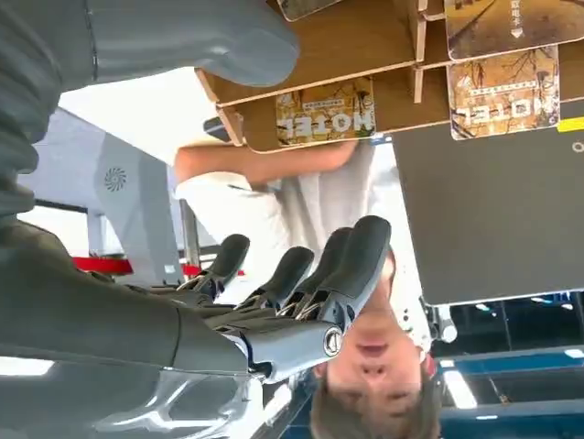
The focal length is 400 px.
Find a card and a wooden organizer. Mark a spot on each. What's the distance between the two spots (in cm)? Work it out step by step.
Card: at (504, 86), depth ≈ 19.8 cm
Wooden organizer: at (377, 38), depth ≈ 18.8 cm
Offset in the image plane ≈ 6.9 cm
Depth offset = 19.8 − 18.8 = 1.0 cm
Distance = √(offset in the image plane² + depth offset²) = √(6.9² + 1.0²) = 7.0 cm
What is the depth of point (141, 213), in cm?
140.9
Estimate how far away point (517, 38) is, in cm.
15.8
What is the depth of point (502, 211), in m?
0.321
